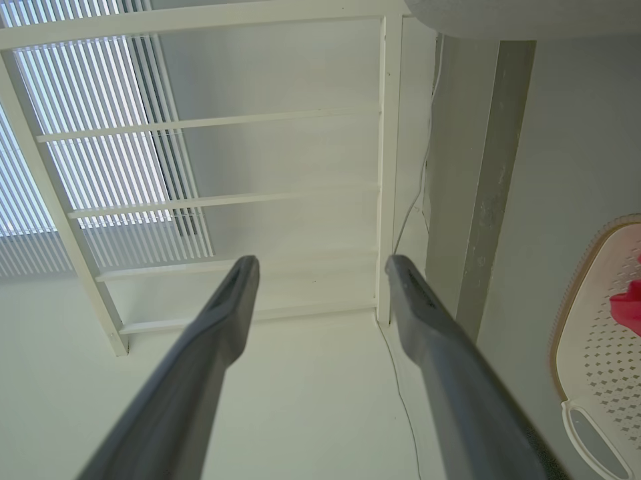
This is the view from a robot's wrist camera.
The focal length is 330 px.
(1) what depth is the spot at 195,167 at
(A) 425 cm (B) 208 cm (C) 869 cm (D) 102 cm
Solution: D
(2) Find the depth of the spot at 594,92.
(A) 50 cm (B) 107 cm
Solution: A
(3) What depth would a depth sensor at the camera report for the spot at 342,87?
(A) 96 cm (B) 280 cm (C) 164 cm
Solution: A
